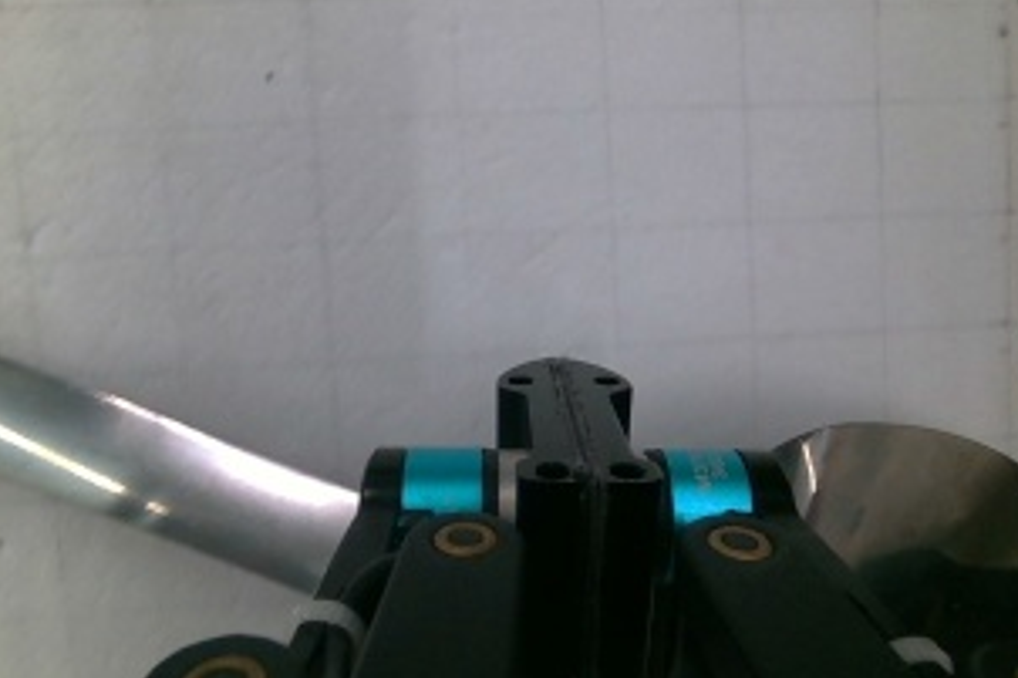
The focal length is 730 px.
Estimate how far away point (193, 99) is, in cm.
11.7
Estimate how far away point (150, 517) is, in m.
0.117
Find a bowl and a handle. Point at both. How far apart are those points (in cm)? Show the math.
Bowl: pixel (932, 527), depth ≈ 11.1 cm
Handle: pixel (79, 443), depth ≈ 11.4 cm
Difference in the image plane ≈ 13.3 cm
Depth difference = 11.4 - 11.1 = 0.3 cm
Total distance = √(difference in the image plane² + depth difference²) = √(13.3² + 0.3²) = 13.3 cm
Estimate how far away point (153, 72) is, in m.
0.116
